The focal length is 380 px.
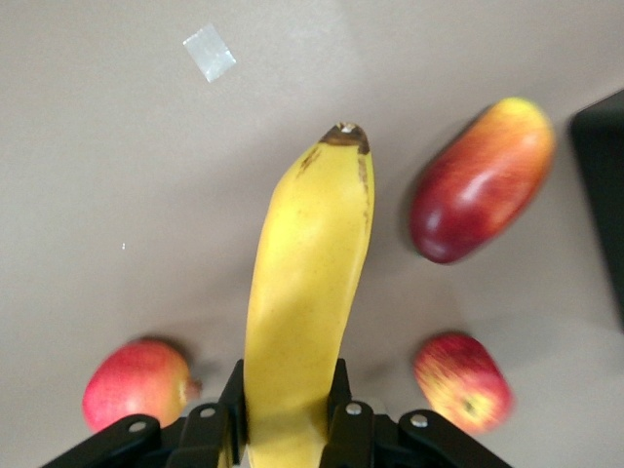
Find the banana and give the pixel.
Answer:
(303, 292)

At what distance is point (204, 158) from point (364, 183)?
18.7 centimetres

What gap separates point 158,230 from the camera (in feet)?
0.978

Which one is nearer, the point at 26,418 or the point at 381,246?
the point at 381,246

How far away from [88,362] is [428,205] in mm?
323

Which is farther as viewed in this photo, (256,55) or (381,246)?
(381,246)

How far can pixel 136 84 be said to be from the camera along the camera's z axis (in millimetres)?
261

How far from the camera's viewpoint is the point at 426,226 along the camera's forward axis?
251mm

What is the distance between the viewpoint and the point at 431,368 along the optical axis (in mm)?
302

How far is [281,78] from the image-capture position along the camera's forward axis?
0.262m

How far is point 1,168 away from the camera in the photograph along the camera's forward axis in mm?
278

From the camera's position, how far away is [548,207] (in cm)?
30.0

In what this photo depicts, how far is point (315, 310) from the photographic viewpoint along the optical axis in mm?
123

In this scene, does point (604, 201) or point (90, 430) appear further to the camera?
point (90, 430)

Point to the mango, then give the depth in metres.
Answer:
(484, 180), 0.234 metres

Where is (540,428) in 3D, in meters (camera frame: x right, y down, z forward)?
(0.230, 0.194, 0.382)

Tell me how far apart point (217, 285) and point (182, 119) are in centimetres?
13.3

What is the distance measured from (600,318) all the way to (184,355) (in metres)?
0.376

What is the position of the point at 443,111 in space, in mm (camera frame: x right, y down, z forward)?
(93, -92, 272)
